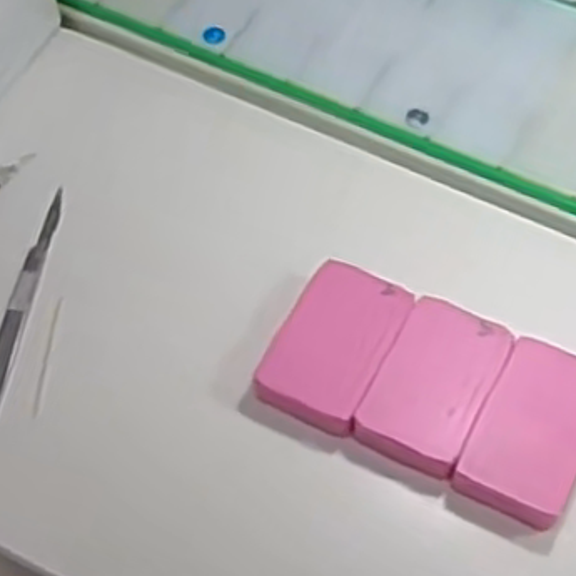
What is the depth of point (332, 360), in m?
0.44
